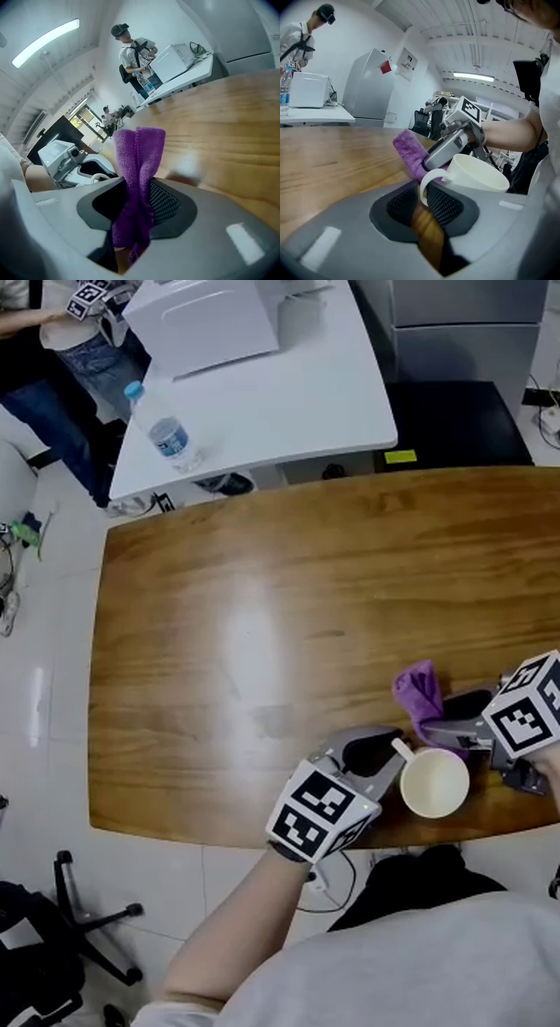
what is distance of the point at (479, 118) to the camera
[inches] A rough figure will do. roughly 7 inches
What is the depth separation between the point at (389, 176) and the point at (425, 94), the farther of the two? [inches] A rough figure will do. roughly 91 inches
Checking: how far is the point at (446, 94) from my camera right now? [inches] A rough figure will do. roughly 106 inches
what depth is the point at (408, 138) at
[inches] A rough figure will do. roughly 5 inches
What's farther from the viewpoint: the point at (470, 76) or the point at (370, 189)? the point at (470, 76)
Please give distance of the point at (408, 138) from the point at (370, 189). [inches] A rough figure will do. roughly 5 inches
